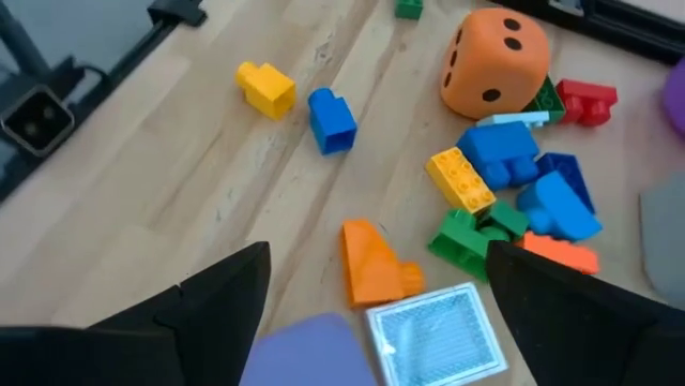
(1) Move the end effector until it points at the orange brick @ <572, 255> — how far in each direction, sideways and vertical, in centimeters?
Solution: right: 17.6 cm, then down: 9.0 cm
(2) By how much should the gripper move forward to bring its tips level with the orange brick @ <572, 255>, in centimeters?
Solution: 15.1 cm
